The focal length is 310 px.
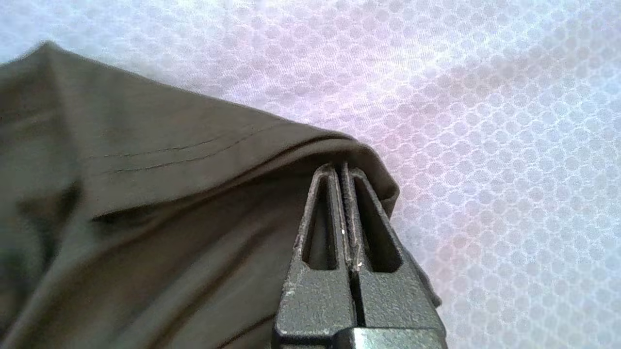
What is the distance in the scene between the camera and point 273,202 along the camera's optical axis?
138mm

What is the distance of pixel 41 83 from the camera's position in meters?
0.130

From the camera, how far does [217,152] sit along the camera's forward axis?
0.127 meters

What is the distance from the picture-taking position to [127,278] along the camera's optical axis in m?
0.127

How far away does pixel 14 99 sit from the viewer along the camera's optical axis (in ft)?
0.421

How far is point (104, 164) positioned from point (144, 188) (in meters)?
0.019

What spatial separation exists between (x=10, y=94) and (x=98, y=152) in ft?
0.156

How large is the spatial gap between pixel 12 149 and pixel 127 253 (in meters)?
0.065

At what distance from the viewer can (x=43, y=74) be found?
0.427 feet

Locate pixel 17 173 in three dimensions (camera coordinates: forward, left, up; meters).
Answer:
(0.126, 0.121, 0.001)

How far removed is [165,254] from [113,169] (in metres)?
0.040

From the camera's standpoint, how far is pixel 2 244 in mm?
122

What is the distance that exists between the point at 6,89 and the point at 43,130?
21mm

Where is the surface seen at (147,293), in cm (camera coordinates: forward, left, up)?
(12.8, 6.8, -4.9)

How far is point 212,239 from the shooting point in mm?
133

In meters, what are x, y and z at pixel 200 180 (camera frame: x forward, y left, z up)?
(0.124, 0.044, -0.002)

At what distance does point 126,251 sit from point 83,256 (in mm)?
15

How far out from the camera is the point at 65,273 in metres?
0.119
